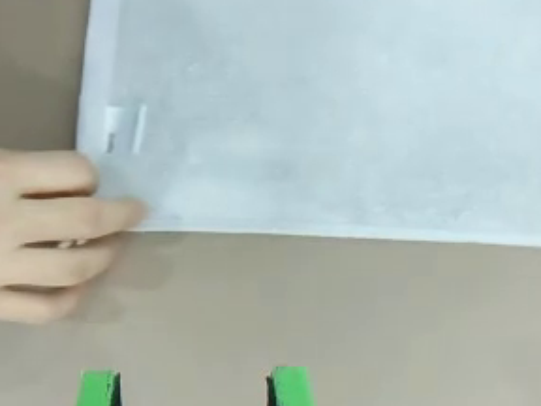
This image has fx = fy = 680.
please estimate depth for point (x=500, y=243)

15.0 in

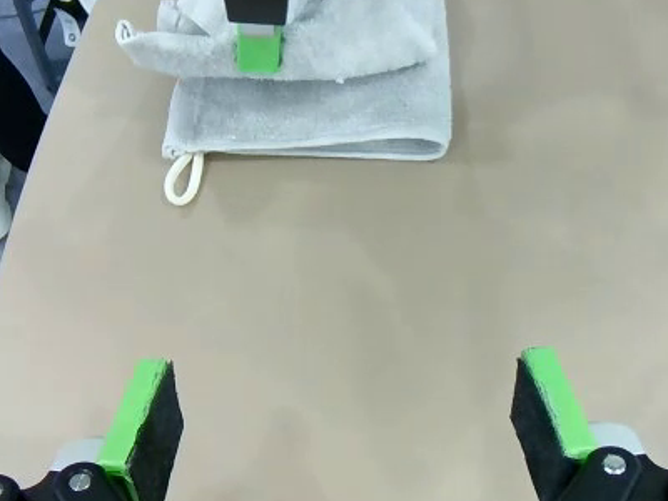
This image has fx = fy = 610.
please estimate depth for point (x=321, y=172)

13.9 in

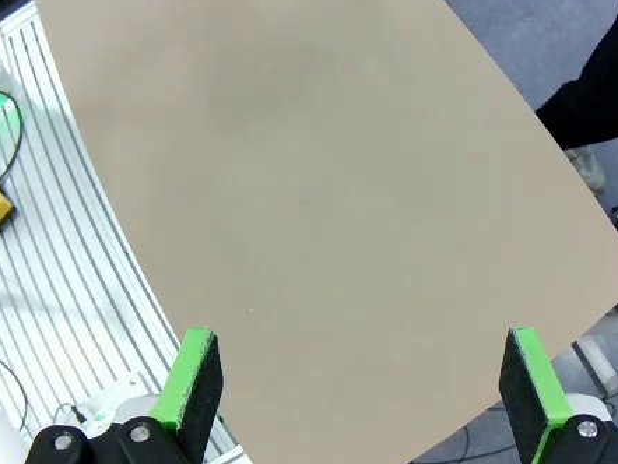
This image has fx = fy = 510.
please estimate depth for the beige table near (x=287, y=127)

27.4 in

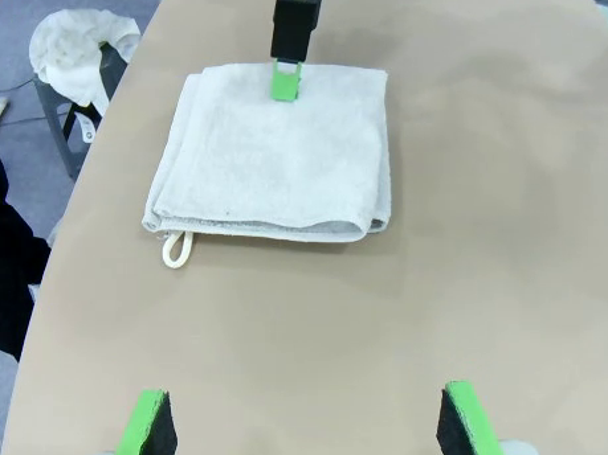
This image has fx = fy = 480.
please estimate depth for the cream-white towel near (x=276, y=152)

15.3 in

